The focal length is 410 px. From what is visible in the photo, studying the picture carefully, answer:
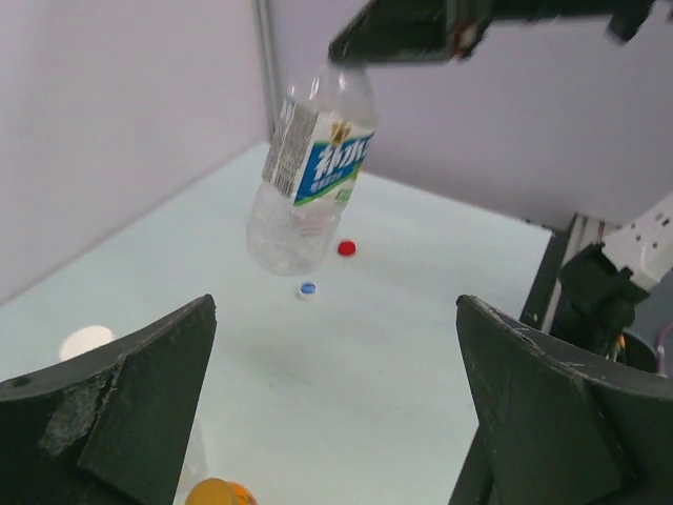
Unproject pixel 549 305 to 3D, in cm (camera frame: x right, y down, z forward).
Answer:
(32.0, 7.6, 62.5)

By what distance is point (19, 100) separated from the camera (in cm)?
57.1

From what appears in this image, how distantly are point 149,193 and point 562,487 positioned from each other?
858mm

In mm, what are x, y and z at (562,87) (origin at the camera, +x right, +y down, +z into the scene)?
(370, -280, 679)

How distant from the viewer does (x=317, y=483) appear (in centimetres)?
44.8

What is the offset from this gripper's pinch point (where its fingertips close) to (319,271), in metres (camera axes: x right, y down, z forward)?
(-0.033, 0.009, 0.539)

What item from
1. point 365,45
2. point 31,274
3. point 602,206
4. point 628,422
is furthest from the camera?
point 602,206

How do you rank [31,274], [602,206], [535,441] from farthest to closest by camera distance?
[602,206] > [31,274] > [535,441]

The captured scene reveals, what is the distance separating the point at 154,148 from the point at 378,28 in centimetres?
63.9

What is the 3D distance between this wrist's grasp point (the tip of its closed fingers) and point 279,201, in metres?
0.186

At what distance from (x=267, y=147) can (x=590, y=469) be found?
101.4 cm

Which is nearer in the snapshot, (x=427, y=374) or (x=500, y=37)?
(x=427, y=374)

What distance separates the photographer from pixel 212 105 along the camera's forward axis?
866mm

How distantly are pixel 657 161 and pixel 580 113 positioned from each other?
0.145 metres

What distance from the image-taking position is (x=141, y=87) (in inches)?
28.22

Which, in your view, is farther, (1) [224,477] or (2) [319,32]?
(2) [319,32]

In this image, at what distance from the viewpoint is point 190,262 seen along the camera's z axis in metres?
0.710

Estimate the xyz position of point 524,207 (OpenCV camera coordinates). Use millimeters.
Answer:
(375, -98, 834)

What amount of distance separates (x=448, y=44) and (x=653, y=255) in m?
0.352

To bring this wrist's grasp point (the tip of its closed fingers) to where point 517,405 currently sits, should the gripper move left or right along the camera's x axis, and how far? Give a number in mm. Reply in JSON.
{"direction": "right", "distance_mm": 45}

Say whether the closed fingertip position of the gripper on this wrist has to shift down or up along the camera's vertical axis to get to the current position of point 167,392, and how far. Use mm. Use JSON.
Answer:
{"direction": "down", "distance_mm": 19}

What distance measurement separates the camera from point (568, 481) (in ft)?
0.252

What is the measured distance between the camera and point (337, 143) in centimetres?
29.8

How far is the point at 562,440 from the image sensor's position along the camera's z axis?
0.078 metres

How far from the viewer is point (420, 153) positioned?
2.908 ft

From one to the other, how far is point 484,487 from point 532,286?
33.6cm
